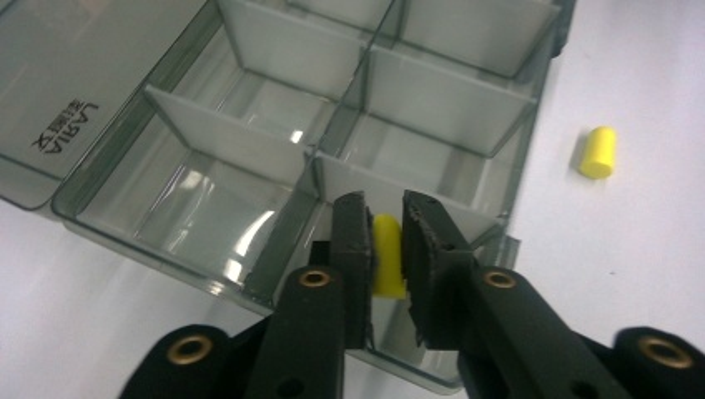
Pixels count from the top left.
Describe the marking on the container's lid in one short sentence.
Dark printed lettering is visible on the see-through lid.
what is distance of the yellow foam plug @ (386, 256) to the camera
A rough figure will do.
It's roughly 4 in from the lens.
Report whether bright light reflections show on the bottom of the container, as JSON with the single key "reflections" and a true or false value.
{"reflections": true}
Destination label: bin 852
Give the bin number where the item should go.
Bin 852
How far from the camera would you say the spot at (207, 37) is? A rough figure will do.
Approximately 6 in.
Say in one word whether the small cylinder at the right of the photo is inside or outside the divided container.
Outside
